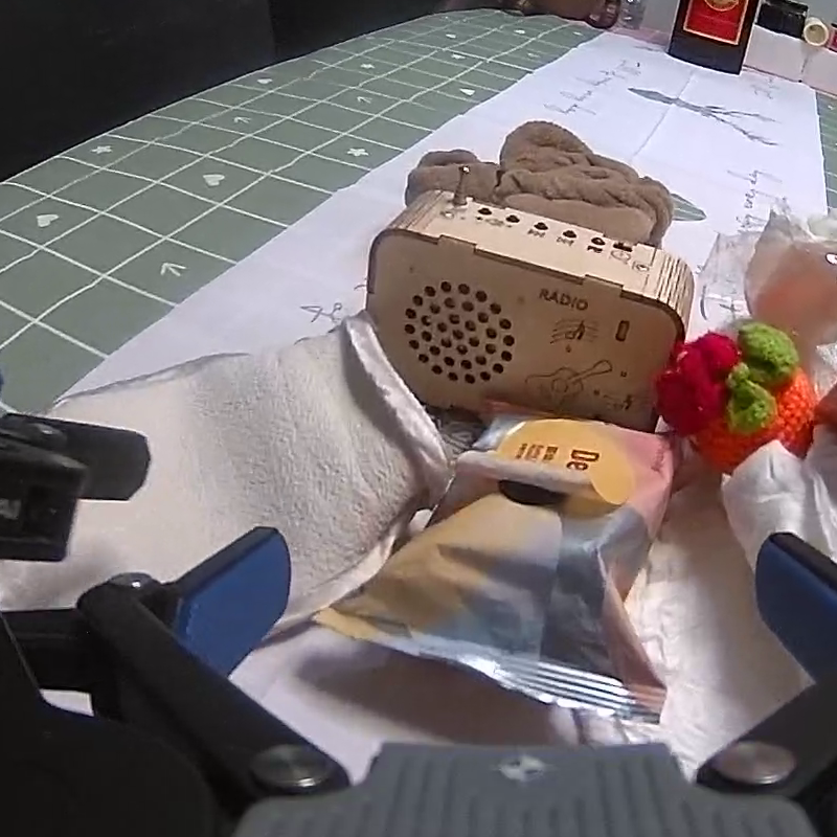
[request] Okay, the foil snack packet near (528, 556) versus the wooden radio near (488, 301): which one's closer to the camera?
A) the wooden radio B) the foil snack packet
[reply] B
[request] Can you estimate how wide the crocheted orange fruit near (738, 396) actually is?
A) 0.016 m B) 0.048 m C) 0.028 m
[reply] B
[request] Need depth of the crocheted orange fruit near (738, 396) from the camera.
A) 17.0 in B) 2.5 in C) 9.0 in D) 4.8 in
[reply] C
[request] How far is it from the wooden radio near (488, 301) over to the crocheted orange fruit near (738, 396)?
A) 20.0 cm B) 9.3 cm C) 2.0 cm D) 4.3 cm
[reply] B
